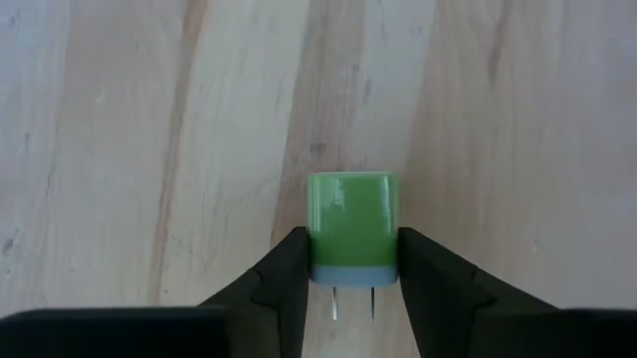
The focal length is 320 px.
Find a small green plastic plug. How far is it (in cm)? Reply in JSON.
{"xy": [350, 229], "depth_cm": 9.5}
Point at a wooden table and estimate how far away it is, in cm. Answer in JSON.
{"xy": [119, 149], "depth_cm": 12.7}
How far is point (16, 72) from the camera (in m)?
0.13
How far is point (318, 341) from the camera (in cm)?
12.6
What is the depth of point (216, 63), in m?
0.12
